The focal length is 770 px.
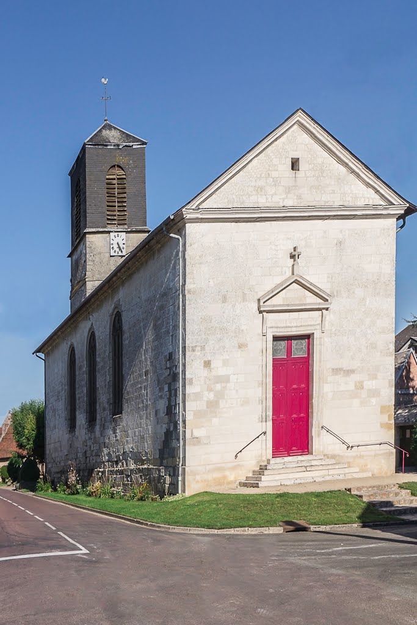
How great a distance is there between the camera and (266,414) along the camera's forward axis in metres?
18.6

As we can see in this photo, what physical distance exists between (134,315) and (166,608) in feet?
52.7

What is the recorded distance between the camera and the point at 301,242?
19359 mm

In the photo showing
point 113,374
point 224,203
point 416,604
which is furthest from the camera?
point 113,374

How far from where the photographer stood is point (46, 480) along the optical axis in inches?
1532

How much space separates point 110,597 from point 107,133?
29964mm

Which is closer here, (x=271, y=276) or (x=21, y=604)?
(x=21, y=604)

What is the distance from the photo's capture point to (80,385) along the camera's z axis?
32.3 meters

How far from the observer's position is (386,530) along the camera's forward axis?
13.4m

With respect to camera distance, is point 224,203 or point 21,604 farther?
point 224,203

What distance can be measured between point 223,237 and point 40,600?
12.0 metres

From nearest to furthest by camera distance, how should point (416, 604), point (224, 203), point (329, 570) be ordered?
point (416, 604) < point (329, 570) < point (224, 203)

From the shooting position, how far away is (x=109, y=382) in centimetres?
2662

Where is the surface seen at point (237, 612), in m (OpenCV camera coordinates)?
(0.28, 2.89, 7.42)

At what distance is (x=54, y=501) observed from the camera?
2656 centimetres

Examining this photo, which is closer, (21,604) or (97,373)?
(21,604)

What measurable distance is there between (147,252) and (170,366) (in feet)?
12.8

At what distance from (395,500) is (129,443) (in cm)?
982

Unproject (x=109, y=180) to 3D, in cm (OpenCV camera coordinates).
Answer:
(-454, -603, 3538)

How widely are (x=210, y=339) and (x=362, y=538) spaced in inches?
287

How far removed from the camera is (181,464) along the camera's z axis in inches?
717

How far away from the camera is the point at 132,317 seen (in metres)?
23.7

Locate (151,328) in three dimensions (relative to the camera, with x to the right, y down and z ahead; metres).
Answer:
(-1.58, 0.43, 21.42)
